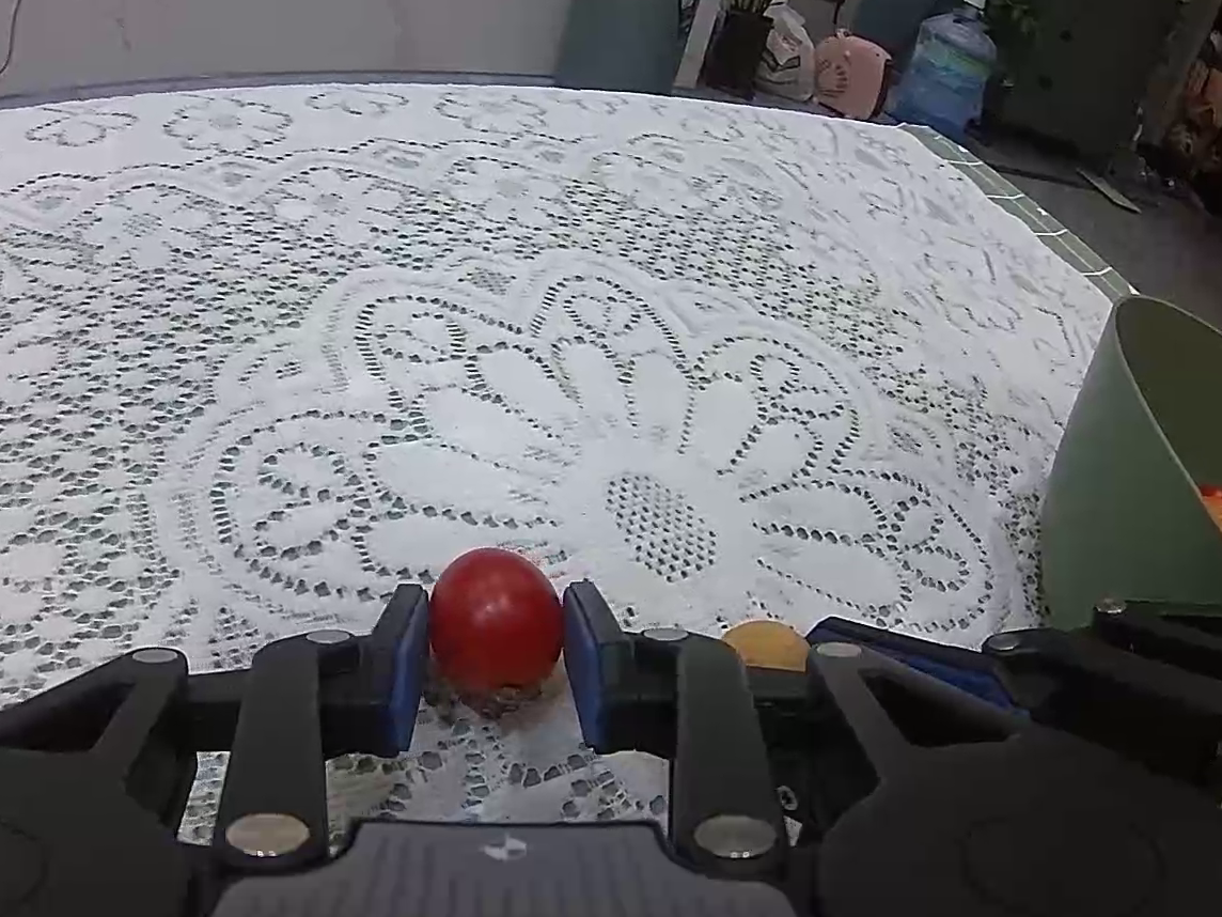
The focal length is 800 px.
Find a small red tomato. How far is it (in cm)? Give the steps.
Location: (496, 607)
Edge pixels: (497, 547), (497, 700)
Span in pixels = 700 - 547 = 153 px
Physical span ≈ 3.0 cm
Depth = focal length * physical span / span in pixels = 800 * 3.0 / 153 = 15.7 cm
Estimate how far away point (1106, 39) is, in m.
2.161
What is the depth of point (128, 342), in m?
0.220
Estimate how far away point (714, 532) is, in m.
0.208
